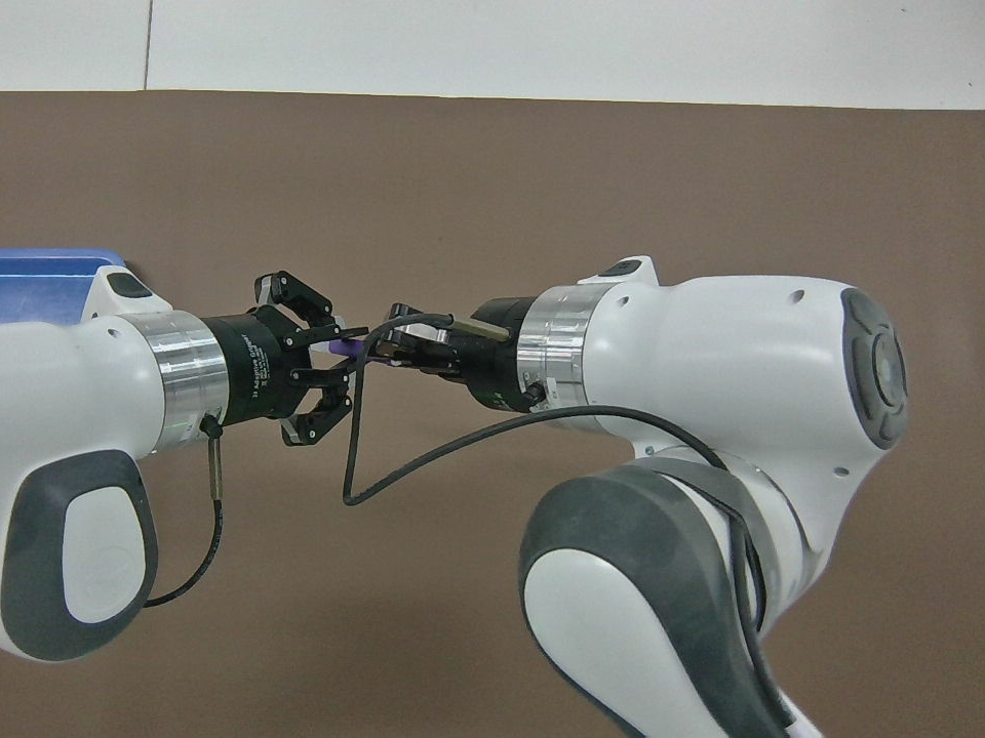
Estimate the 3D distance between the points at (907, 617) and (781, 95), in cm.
68.1
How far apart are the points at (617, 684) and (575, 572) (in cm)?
4.8
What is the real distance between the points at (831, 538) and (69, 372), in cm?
38.9
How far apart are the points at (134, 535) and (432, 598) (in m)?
0.530
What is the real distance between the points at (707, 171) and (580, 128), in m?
0.177
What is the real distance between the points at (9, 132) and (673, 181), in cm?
87.7
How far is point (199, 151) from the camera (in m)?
0.926
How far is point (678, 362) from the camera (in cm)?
33.4
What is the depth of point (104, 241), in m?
0.894
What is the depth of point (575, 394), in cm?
38.3
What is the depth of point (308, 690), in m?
0.823
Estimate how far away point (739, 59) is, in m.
0.948
